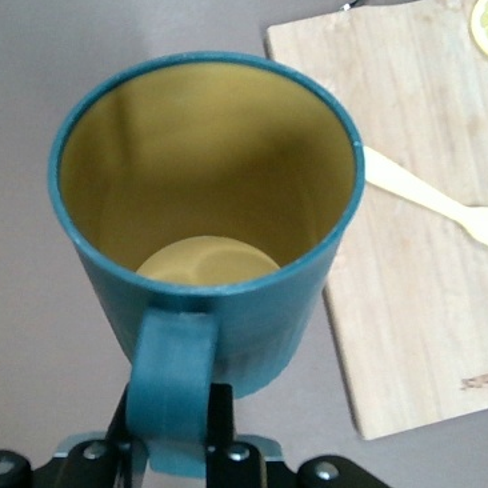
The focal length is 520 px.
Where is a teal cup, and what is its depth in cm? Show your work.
Pixel: (208, 168)
Edges: (167, 56), (275, 377)
Size in pixels = sqrt((275 - 167)^2 + (377 - 56)^2) = 339 px
Actual size: about 10.6 cm
Depth = focal length * actual size / size in pixels = 520 * 10.6 / 339 = 16.3 cm
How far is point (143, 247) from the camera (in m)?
0.198
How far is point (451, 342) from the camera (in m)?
0.404
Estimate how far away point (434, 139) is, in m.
0.399
